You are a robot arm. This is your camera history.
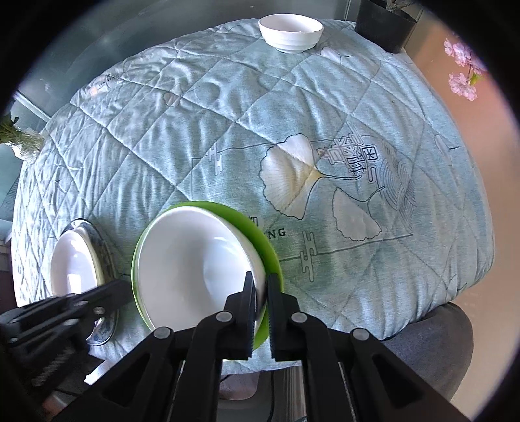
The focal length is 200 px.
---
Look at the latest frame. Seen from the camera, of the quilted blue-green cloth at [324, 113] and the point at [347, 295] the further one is the quilted blue-green cloth at [324, 113].
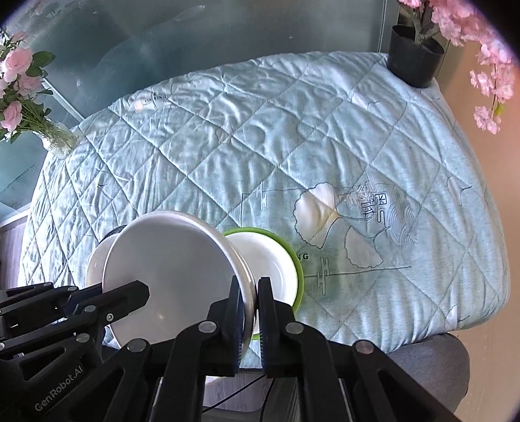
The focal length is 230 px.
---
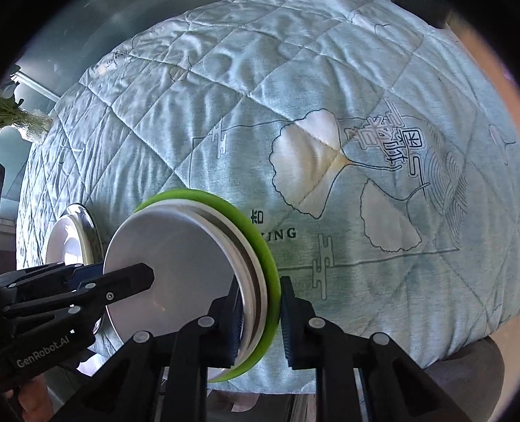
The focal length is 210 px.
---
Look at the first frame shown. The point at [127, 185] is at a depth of 20 cm.
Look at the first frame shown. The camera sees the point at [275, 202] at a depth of 19 cm.
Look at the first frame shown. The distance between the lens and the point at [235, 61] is 23 cm.
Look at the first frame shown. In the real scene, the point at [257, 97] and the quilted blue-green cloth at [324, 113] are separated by 8 cm, point to point.
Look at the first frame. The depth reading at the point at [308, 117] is 20 cm.
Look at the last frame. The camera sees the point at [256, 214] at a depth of 16 cm.
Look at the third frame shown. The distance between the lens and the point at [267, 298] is 10 cm.
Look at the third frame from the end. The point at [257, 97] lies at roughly 21 cm from the camera.
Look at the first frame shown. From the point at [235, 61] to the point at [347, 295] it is 34 cm.
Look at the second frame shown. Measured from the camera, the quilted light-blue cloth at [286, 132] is 35 cm away.
